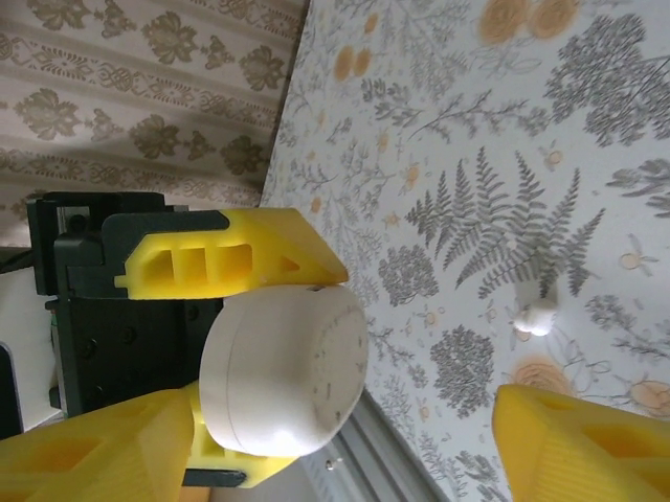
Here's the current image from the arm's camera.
Estimate the left/right move needed to align the gripper with the round white case at (283, 365). Report lengths in inches. Answer in JSON. Use signs: + is left.
Answer:
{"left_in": 0.5}
Estimate the camera's range to the round white case at (283, 365). Report lengths in inches. Answer in JSON.
Answer:
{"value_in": 3.7}
